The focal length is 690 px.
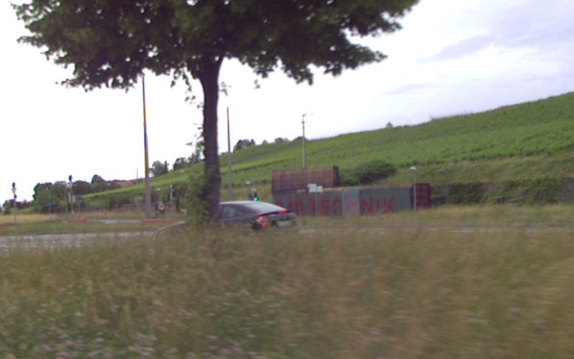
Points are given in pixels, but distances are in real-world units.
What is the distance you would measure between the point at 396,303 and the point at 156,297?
7.23 feet

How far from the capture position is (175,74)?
9.85 metres

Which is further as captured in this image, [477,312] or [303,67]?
[303,67]

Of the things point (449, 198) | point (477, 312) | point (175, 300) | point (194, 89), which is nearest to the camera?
point (477, 312)

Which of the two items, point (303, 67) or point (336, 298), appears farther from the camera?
point (303, 67)

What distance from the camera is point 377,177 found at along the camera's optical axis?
2938 inches

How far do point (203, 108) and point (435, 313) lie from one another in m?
6.17

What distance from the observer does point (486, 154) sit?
79.6 m

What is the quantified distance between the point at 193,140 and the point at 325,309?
4.69 metres

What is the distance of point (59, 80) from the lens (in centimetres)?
962

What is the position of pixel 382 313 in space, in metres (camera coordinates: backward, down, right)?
(-5.70, 1.06, 0.76)

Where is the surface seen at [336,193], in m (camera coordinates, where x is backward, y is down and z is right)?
(-69.87, 1.35, 4.86)

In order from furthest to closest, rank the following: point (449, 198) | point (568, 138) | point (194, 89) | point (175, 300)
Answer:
point (568, 138)
point (449, 198)
point (194, 89)
point (175, 300)

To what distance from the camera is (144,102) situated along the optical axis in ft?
182

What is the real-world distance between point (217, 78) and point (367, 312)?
5488mm

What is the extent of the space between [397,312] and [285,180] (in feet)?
228

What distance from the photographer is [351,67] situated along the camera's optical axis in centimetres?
1002

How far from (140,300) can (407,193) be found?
59.2 metres

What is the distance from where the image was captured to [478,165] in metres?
68.3

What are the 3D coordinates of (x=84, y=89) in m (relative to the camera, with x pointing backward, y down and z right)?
(-9.87, -1.29, -2.96)

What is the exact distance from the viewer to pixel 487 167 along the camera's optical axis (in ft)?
220

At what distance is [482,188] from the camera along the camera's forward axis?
207 ft
